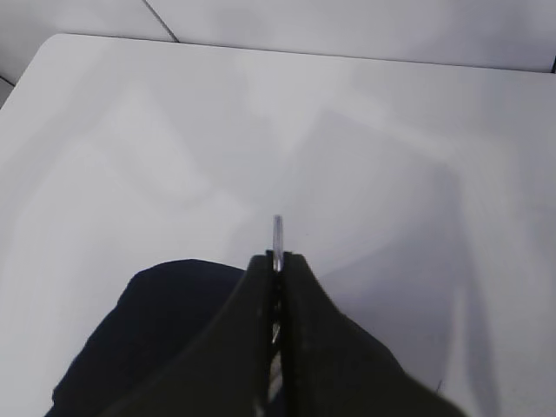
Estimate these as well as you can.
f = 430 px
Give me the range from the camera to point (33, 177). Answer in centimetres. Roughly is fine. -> Roughly 53 cm from the viewpoint.
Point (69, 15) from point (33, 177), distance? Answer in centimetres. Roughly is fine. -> Estimated: 22 cm.
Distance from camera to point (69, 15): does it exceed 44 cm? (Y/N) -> Y
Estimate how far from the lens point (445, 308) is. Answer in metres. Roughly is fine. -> Somewhere near 0.30 m.
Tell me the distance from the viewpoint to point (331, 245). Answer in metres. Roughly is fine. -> Approximately 0.35 m.
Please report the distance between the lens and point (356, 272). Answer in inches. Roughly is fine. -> Roughly 13 in.
